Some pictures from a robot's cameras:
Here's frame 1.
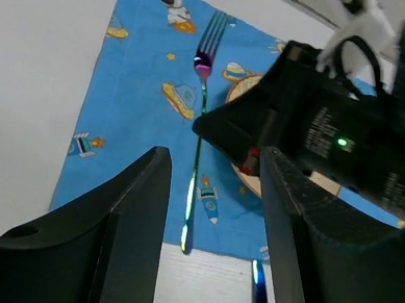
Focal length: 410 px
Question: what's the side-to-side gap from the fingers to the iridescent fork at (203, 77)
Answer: Around 0.026 m to the left.

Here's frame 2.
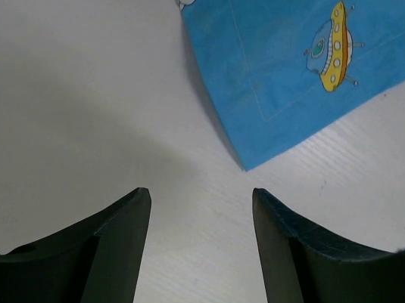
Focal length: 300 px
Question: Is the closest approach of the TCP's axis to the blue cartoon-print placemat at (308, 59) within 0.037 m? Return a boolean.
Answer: false

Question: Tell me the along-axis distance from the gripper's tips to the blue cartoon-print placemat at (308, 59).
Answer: Close to 0.090 m.

